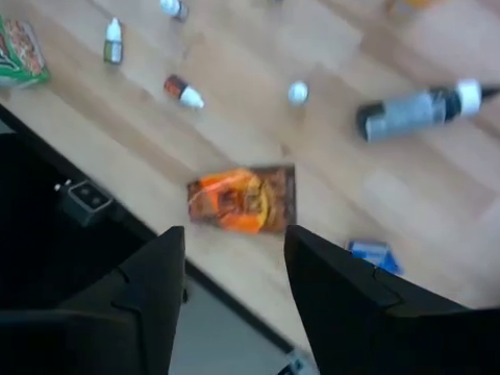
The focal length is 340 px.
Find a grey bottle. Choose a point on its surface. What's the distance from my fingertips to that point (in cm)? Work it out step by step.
Where the fingertips would meet: at (241, 244), depth: about 10.9 cm
Grey bottle: at (420, 106), depth: about 29.6 cm
Ahead = object depth - fingertip depth = 29.6 - 10.9 = 18.7 cm
Right of the fingertips: about 17.6 cm
Down from the fingertips: about -8.9 cm
Straight-line distance = sqrt(ahead^2 + right^2 + down^2) = sqrt(18.7^2 + 17.6^2 + (-8.9)^2) = 27.2 cm
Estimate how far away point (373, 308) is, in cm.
6.0
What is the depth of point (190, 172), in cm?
40.9
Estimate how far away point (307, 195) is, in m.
0.38
